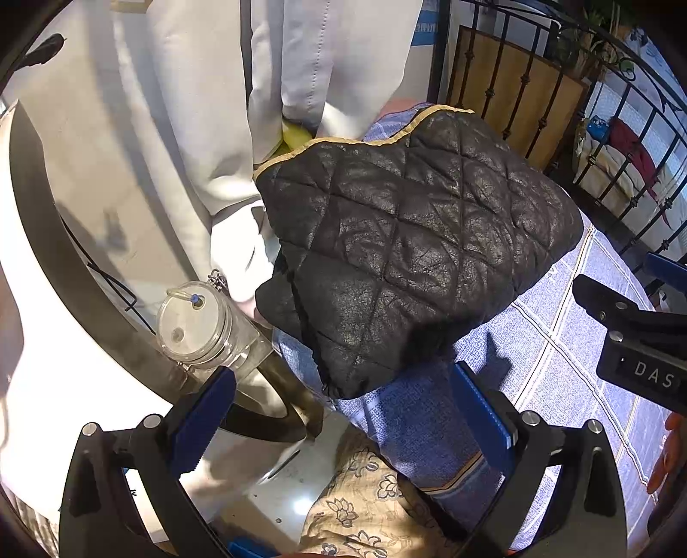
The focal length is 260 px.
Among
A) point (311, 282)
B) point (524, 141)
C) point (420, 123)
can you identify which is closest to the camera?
point (311, 282)

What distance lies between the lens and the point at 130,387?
0.14 meters

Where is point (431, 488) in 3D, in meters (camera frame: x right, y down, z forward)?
(0.103, 0.230, 0.228)

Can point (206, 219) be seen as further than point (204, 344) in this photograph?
Yes

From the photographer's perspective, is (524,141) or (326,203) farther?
(524,141)

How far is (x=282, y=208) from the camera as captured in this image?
0.853ft

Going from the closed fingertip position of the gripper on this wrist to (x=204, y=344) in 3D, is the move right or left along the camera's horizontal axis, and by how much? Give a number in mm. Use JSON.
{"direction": "left", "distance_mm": 148}

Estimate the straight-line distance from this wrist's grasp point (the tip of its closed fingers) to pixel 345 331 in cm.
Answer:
6.9

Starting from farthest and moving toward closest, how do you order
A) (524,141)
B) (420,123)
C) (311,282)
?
(524,141) > (420,123) > (311,282)

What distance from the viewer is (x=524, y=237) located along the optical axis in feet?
0.78

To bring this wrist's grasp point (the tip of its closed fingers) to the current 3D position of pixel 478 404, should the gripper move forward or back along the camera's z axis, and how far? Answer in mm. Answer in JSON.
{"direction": "back", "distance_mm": 50}

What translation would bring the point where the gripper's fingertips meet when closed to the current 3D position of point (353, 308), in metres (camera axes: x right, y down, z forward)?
(0.009, -0.020, 0.074)

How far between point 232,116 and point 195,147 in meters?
0.06

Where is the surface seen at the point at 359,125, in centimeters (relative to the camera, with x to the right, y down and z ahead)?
(2.5, -24.9, 34.6)

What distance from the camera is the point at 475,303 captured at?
222 mm

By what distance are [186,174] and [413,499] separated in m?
0.49

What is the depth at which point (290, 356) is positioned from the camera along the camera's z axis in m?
0.31

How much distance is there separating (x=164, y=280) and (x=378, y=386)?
62.8cm

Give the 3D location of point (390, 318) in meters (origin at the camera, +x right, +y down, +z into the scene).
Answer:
(0.038, 0.023, 0.205)

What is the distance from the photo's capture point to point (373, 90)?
287 millimetres

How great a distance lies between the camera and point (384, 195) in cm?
24.3

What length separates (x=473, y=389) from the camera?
86mm

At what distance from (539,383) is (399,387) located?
0.20 meters

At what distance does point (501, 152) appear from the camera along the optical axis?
0.27 meters

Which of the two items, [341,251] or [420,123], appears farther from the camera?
[420,123]

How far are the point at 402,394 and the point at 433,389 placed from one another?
3.5 cm
